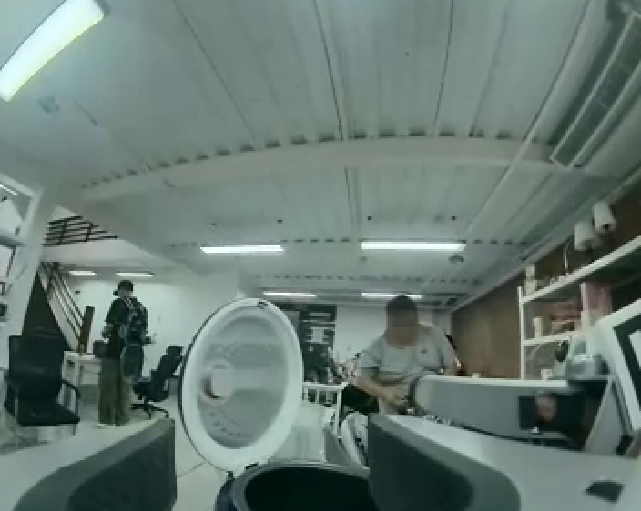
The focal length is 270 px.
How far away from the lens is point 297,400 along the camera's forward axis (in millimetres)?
469

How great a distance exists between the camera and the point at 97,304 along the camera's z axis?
447.6 cm

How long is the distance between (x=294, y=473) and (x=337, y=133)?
2316mm

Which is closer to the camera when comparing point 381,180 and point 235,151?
point 235,151

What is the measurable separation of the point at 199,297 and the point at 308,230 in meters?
2.286

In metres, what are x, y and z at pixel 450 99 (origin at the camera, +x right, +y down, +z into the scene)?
(0.942, -1.119, 1.808)

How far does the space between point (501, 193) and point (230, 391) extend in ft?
10.797

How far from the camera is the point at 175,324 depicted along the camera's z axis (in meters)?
4.392

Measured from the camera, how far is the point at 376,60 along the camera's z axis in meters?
1.594

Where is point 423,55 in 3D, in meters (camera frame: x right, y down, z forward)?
(0.662, -1.242, 1.519)

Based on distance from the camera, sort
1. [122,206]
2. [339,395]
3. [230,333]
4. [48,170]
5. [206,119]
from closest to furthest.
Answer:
[230,333], [206,119], [48,170], [122,206], [339,395]

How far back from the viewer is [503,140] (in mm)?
2052

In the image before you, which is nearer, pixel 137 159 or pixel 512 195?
pixel 137 159

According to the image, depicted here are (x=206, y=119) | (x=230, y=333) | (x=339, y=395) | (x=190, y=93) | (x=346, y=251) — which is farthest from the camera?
(x=346, y=251)

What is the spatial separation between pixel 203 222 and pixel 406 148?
9.485ft

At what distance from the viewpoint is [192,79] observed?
1658mm

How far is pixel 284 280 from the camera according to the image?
5.193 m

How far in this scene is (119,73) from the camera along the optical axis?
1484 millimetres

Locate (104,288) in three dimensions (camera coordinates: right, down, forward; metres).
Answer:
(-4.388, 0.578, 4.550)

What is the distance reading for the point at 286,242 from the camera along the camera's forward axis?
438.2 cm

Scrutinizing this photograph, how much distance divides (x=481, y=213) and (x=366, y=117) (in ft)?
6.201

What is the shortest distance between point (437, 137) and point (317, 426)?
231.0 cm

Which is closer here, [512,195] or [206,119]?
[206,119]
